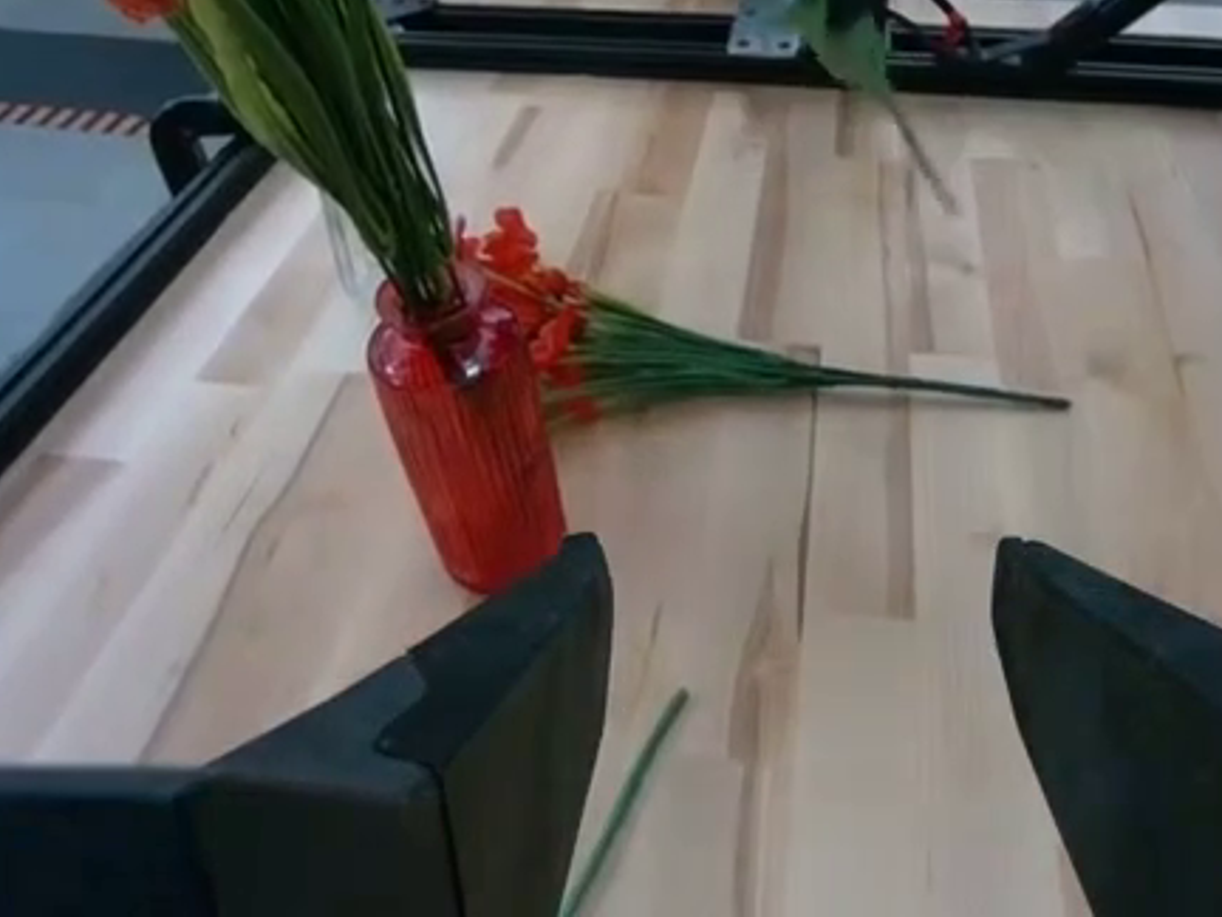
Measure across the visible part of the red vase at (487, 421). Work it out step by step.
Actual size ≈ 5.0 cm
Endpoints: (400, 452), (539, 403)
Size in the image = √((539 − 400)² + (452 − 403)²) = 147 px
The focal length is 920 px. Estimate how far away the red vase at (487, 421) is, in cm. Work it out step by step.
Depth = focal length × actual size ÷ size in the image = 920 × 5.0 ÷ 147 = 31.3 cm
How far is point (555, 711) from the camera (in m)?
0.08
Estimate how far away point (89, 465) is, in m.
0.41
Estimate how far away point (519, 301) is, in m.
0.43
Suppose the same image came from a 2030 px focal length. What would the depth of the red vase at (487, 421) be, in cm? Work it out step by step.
Depth = focal length × actual size ÷ size in the image = 2030 × 5.0 ÷ 147 = 69.0 cm
